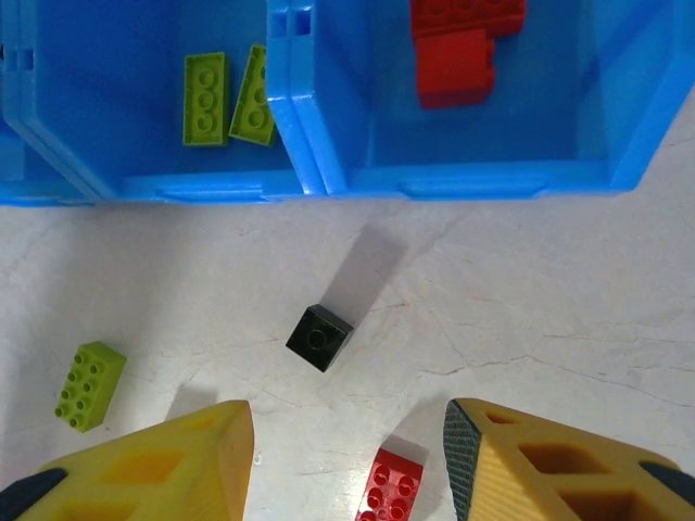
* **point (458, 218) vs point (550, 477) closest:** point (550, 477)
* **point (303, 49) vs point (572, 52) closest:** point (303, 49)
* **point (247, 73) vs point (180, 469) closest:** point (180, 469)
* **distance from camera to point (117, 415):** 0.35 m
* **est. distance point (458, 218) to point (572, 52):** 0.12 m
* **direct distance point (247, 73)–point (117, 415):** 0.29 m
